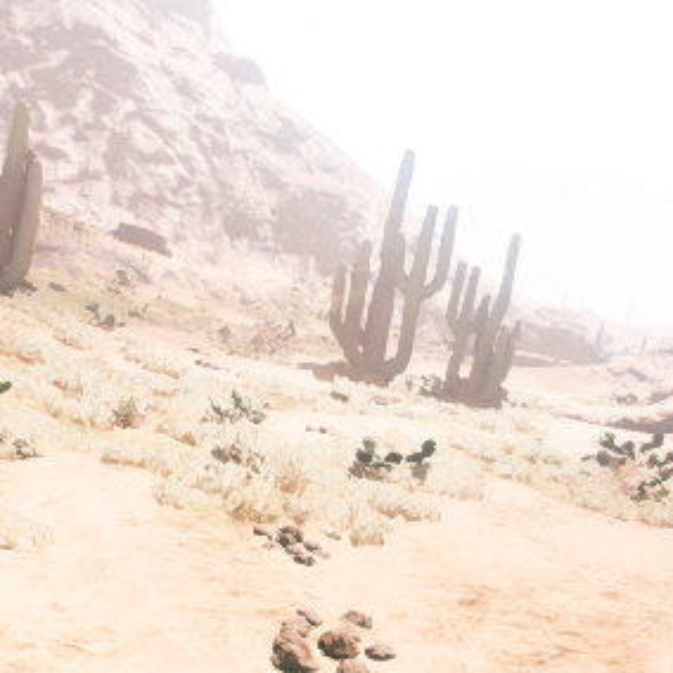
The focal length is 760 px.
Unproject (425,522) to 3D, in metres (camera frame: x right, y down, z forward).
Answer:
(0.77, 1.61, 6.29)

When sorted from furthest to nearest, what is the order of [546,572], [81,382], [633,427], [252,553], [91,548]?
[633,427], [81,382], [546,572], [252,553], [91,548]

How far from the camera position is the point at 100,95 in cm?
5229

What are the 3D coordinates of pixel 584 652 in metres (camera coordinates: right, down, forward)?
(1.41, 1.80, 4.03)

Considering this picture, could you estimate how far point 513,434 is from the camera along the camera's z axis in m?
12.8

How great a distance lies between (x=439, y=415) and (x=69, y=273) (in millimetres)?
17370

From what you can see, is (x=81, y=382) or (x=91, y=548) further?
(x=81, y=382)

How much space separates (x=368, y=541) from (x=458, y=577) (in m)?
0.70

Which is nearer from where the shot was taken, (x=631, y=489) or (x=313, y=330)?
(x=631, y=489)

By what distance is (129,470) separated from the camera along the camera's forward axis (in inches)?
242

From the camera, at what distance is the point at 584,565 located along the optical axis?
592cm

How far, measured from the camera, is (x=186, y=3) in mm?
72603

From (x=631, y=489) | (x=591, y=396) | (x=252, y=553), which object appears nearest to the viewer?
(x=252, y=553)

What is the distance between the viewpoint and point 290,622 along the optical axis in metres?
3.58

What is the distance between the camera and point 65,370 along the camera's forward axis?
9750mm

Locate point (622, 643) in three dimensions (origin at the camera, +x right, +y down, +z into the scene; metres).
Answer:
(1.72, 1.84, 4.27)

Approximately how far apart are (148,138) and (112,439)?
4743 cm

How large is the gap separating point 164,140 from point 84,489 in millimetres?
49130

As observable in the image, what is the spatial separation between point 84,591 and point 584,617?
10.2 feet

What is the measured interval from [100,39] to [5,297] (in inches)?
1782

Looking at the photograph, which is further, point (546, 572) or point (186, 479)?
point (186, 479)

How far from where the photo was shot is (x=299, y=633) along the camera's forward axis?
3504 mm

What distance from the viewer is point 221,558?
446cm
